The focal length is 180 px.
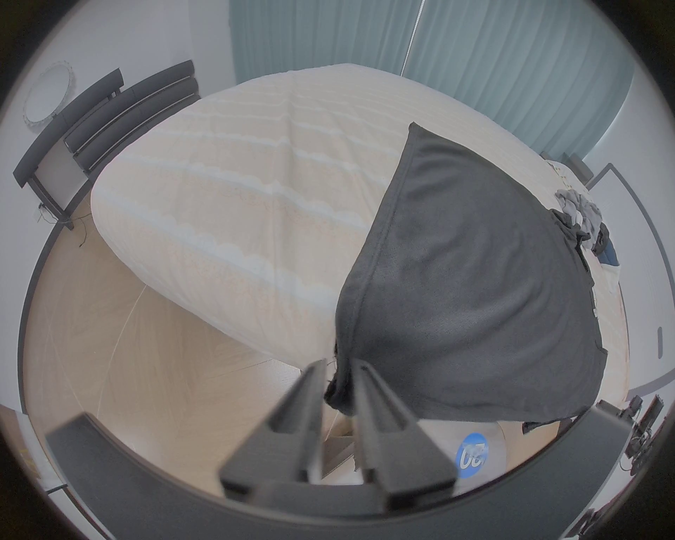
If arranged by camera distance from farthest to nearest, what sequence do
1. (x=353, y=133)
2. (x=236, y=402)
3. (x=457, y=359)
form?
1. (x=236, y=402)
2. (x=353, y=133)
3. (x=457, y=359)

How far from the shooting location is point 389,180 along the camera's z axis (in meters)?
0.19

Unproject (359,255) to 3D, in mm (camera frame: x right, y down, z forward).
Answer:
(18, -11, 143)

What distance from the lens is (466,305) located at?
13.5 centimetres

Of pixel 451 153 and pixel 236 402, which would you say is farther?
pixel 236 402

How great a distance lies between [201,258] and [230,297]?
0.04 metres

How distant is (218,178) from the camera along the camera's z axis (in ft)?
0.53

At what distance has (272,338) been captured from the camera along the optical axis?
0.12 meters

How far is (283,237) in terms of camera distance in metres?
0.14

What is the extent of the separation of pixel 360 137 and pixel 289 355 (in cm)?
28.2

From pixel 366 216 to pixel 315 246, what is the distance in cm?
5.7

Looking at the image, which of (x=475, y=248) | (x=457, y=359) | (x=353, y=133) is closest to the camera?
(x=457, y=359)

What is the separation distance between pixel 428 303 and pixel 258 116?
1.150 ft

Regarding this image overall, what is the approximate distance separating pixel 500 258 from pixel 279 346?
235 millimetres

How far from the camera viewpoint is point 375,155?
21.0 centimetres

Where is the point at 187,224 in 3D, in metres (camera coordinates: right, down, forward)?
(-0.135, -0.041, 0.135)

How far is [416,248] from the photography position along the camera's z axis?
15.2cm

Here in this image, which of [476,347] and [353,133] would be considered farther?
[353,133]

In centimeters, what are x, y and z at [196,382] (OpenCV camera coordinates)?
(-41.1, 33.1, 39.9)

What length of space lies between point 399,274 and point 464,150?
1.046 ft

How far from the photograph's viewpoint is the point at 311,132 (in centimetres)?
21.7

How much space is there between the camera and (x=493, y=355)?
115 millimetres

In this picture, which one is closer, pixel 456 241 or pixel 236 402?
pixel 456 241
